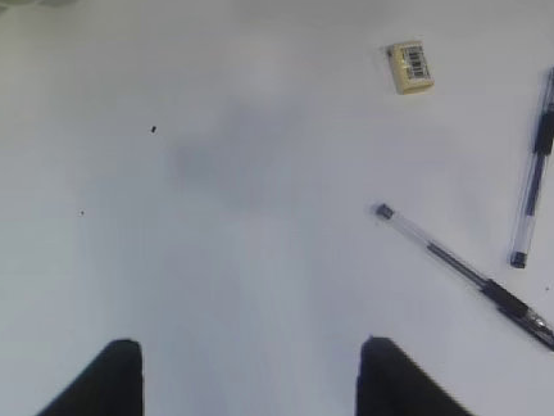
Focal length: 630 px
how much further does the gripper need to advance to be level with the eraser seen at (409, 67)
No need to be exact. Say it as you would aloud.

Thirty-two centimetres.

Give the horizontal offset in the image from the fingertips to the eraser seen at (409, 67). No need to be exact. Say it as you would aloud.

Right: eleven centimetres.

